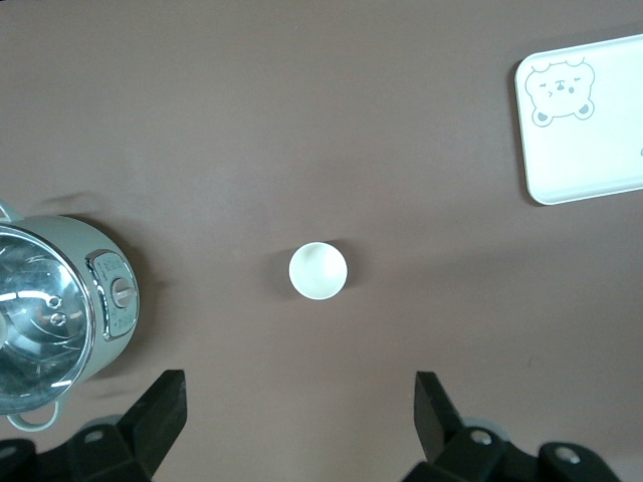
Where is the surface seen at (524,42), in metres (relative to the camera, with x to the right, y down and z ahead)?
(0.293, -0.297, 0.565)

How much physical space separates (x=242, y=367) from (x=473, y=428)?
549mm

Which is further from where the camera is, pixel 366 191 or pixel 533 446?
pixel 533 446

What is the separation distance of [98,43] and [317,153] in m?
0.357

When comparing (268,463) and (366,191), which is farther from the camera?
(268,463)

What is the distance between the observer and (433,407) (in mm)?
124

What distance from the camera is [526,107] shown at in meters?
0.572

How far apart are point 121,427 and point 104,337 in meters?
0.447

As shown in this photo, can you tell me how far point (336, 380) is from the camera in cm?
61.9

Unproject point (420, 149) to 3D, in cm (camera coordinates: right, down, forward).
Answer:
(14.3, -14.4, 58.1)

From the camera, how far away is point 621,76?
56.8 centimetres

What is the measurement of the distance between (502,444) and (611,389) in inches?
27.03

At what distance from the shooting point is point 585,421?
0.626 meters

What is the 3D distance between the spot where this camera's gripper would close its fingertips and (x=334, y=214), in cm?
44.1

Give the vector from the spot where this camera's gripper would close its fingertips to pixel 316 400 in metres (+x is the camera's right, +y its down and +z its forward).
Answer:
(-0.002, 0.186, 0.458)

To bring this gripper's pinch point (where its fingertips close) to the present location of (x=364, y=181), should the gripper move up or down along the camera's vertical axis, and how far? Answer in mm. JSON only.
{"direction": "up", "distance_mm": 159}

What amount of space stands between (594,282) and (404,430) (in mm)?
380

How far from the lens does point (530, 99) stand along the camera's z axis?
0.571 m

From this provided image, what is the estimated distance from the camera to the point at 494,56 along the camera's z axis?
56.7 centimetres

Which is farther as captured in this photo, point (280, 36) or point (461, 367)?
point (461, 367)

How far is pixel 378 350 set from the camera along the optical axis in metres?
0.614

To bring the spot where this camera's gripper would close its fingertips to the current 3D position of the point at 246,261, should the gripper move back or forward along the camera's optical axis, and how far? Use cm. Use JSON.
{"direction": "forward", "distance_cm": 43.4}

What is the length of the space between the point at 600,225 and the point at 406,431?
0.443m

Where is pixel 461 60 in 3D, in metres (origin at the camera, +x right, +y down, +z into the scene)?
(0.201, -0.271, 0.568)

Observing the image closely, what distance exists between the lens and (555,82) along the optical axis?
22.37 inches
